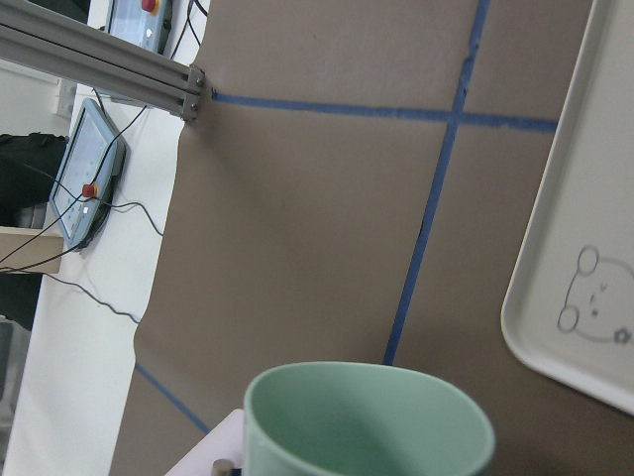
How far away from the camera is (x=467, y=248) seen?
375 mm

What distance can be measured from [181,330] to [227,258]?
132 mm

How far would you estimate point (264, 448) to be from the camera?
198mm

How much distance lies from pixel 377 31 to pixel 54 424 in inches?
44.79

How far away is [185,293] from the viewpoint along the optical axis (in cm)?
62.4

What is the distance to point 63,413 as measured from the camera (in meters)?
1.067

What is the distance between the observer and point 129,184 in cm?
95.8

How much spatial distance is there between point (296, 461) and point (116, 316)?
0.866 metres

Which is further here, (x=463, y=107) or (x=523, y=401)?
(x=463, y=107)

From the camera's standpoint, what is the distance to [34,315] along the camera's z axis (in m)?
1.307

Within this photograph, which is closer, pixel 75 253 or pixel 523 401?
pixel 523 401

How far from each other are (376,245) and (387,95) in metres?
0.143

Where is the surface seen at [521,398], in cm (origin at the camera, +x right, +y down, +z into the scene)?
(15.0, 11.6, 33.9)

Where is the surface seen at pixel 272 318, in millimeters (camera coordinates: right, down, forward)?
(-50, 87, 515)

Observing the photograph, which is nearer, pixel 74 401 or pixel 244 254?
pixel 244 254

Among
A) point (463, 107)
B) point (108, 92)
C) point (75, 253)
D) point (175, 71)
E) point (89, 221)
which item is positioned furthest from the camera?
point (75, 253)

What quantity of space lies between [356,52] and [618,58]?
9.27 inches

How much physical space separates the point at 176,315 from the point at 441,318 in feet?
1.276

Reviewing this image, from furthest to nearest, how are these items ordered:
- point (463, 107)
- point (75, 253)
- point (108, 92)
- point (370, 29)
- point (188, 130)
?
point (75, 253), point (188, 130), point (108, 92), point (370, 29), point (463, 107)

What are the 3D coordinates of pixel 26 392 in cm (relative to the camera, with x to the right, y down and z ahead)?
(-78.2, 40.7, 123.2)

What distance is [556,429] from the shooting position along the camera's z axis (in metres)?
0.322

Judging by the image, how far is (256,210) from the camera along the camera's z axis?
54.6cm

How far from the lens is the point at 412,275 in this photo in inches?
15.95
